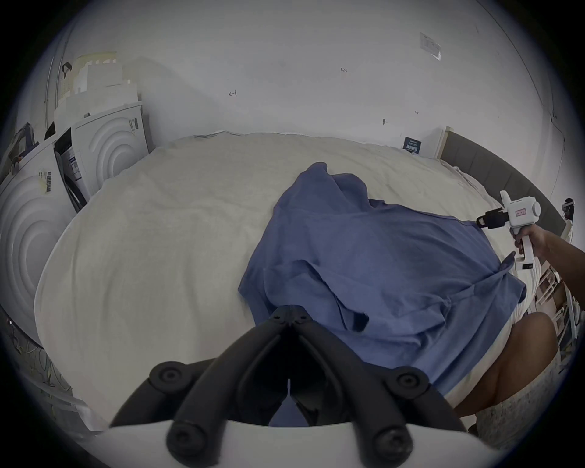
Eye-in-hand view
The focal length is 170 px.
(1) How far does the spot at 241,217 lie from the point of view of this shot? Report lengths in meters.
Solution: About 0.284 meters.
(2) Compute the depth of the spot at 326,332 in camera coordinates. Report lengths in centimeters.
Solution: About 7.4 centimeters.
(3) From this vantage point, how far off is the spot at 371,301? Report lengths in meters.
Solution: About 0.183 meters.
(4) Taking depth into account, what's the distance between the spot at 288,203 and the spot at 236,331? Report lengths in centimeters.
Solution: About 22.6 centimeters.
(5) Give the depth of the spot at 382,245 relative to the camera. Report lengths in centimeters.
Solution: About 25.6 centimeters.
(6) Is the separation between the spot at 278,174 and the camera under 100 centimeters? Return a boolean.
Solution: True
